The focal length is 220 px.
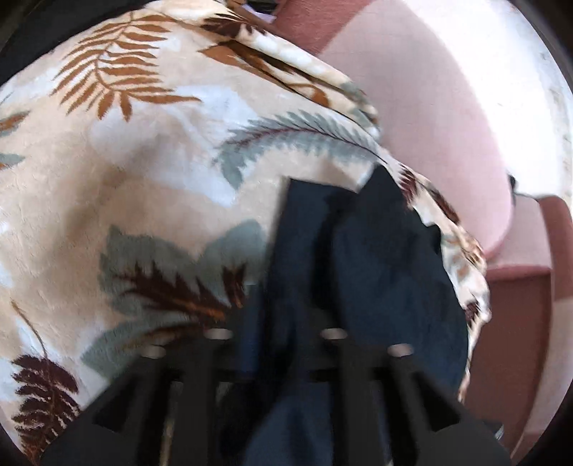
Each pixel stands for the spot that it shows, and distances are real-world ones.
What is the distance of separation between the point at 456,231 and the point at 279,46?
442 mm

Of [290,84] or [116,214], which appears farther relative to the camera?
[290,84]

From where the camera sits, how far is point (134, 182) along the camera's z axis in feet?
0.38

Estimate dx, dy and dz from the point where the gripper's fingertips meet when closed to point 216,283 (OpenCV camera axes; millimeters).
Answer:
(-38, -5, 1)

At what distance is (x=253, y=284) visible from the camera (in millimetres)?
143

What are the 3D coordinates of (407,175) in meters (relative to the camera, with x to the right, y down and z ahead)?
(0.202, -0.094, 0.295)

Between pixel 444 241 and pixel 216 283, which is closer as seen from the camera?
pixel 216 283

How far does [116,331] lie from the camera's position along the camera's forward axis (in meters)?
0.09

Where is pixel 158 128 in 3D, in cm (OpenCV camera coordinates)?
(-8.8, -7.8, 13.0)

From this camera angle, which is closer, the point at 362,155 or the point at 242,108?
the point at 242,108

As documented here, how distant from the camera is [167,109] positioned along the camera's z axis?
135 millimetres

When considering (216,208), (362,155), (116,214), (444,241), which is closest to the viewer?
(116,214)

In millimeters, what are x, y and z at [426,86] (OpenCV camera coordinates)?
(210, -212, 205)

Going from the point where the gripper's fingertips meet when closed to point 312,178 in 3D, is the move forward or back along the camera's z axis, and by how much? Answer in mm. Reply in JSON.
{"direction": "forward", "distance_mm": 65}

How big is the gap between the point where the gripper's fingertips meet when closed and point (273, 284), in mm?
16

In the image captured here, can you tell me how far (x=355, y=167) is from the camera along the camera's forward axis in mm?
239

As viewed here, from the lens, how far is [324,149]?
21.3cm

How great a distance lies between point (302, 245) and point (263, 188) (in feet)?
0.17

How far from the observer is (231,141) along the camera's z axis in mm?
159

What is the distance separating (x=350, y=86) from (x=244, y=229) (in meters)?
0.23

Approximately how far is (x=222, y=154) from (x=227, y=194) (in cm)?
3.3

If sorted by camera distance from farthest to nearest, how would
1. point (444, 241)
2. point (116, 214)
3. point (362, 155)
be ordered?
1. point (444, 241)
2. point (362, 155)
3. point (116, 214)

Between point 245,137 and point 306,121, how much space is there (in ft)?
0.25

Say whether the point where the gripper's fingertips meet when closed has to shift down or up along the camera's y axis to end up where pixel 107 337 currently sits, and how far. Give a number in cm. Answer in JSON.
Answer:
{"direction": "down", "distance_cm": 2.3}

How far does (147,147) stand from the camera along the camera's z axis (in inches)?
4.87

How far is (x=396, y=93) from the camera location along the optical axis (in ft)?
0.72

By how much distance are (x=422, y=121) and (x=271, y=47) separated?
0.750 feet
